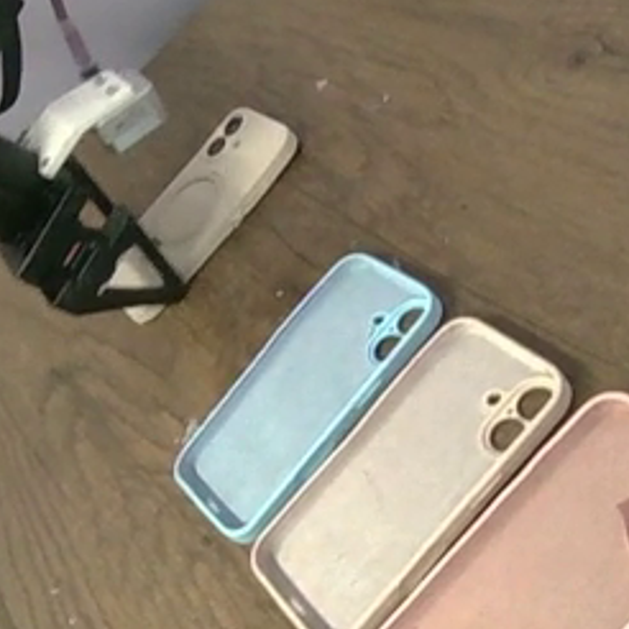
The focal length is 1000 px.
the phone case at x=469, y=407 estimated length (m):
0.154
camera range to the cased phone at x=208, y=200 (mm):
635
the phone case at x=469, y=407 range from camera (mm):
435
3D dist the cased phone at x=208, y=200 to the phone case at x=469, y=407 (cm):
26.0
